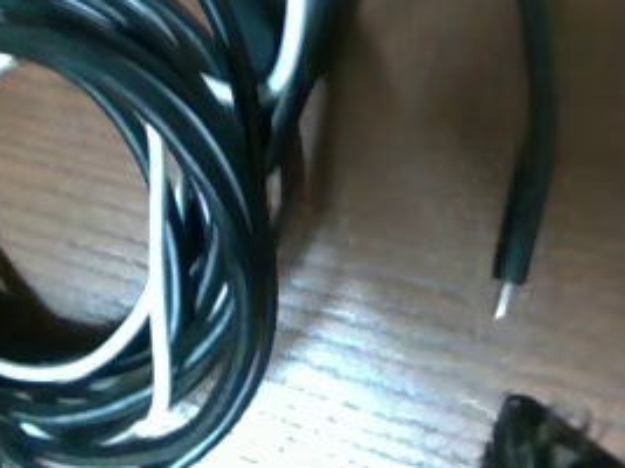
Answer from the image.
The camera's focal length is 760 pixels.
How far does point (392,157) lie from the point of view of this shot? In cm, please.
15.5 cm

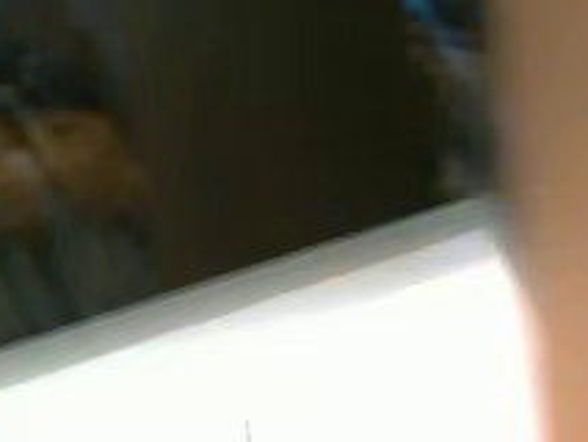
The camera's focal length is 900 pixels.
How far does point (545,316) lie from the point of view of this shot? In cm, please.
64.8 cm

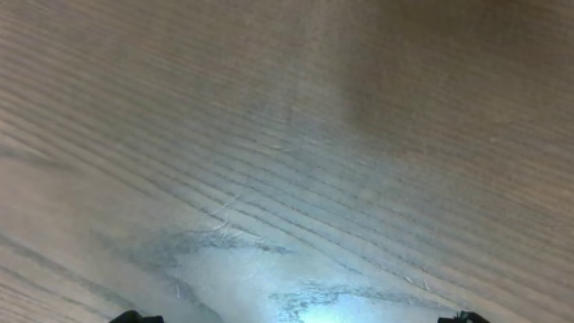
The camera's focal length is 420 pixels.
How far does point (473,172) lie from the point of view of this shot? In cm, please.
23.1 cm

